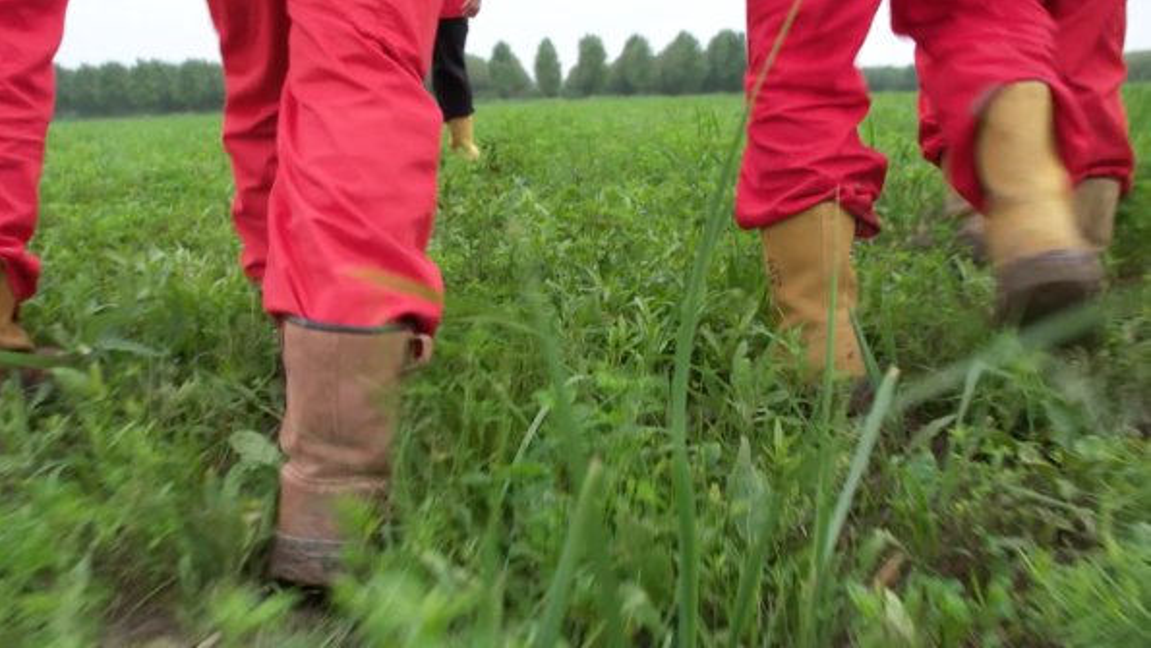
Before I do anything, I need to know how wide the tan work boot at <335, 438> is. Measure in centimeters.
About 12.0 cm.
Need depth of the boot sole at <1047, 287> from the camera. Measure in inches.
About 51.4 in from the camera.
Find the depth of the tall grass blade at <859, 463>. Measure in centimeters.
The depth is 84.9 cm.
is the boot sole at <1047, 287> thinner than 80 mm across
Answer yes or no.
No
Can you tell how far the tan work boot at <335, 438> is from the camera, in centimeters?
It's 117.1 cm away.
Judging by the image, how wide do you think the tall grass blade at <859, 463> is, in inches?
0.5 in, roughly.
